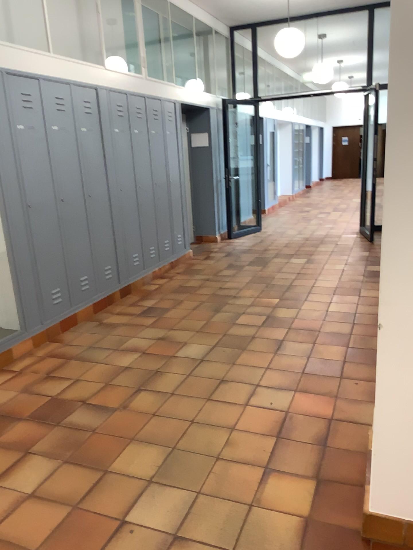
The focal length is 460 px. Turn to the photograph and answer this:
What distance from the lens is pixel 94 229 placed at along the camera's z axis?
15.0 feet

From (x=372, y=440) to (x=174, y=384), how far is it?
1604 mm

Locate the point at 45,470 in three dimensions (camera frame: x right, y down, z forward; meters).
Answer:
(-0.80, 1.00, 2.27)

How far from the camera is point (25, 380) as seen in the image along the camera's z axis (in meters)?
3.21

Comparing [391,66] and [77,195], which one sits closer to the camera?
[391,66]

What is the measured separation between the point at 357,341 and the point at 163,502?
2.09 metres

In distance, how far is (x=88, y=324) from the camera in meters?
4.20

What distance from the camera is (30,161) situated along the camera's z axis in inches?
145

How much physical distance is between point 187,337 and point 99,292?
4.42ft

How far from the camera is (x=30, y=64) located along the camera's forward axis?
3652 mm

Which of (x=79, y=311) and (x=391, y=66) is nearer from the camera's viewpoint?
(x=391, y=66)

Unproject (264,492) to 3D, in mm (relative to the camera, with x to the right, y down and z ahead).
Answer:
(265, 1003, 2053)

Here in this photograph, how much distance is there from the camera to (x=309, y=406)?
2705 millimetres

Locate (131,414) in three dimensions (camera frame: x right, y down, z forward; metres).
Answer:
(-0.44, 0.87, 2.72)

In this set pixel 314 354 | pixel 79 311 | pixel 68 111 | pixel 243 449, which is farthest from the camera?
pixel 79 311

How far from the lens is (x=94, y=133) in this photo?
14.7 feet

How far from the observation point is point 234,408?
2.73 meters

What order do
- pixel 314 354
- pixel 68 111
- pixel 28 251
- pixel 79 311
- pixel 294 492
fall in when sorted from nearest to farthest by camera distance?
pixel 294 492, pixel 314 354, pixel 28 251, pixel 68 111, pixel 79 311

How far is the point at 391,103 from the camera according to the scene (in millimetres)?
1513

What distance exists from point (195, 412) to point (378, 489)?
1.20m

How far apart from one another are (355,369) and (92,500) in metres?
1.89

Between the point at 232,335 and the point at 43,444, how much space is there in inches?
69.8

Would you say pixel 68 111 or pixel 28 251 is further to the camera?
pixel 68 111
